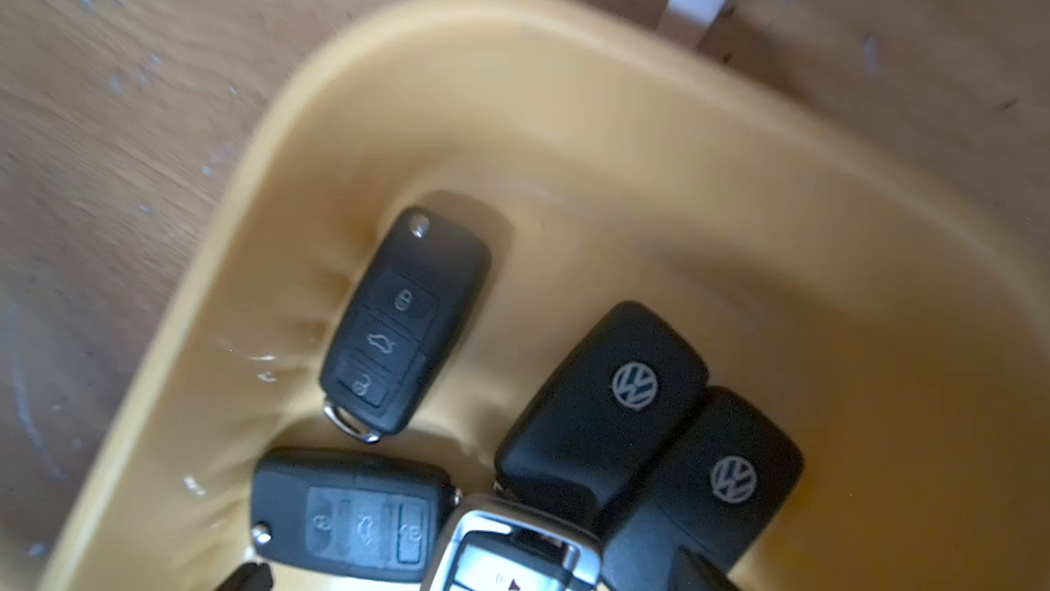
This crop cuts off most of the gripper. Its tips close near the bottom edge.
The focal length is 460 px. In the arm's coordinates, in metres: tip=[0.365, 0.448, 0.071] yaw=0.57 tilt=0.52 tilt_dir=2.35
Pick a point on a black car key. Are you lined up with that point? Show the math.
Black car key: at (348, 515)
Spot straight below the gripper: (475, 529)
Offset right in the picture: about -0.039 m
Offset up in the picture: about -0.002 m
Picture right, in the arm's axes = (cos(yaw), sin(yaw)) = (cos(0.57), sin(0.57)) = (0.842, 0.540)
Picture up, in the arm's axes = (-sin(yaw), cos(yaw)) = (-0.540, 0.842)
Move = offset right * picture right + offset up * picture up = -0.039 * (0.842, 0.540) + (-0.002) * (-0.540, 0.842) = (-0.032, -0.023) m
Target = tip + move = (0.365, 0.448) + (-0.032, -0.023) = (0.333, 0.425) m
Distance to move = sqrt((-0.032)^2 + (-0.023)^2) = 0.039 m
Lined up (within 0.02 m)? 0.039 >= 0.02, so no
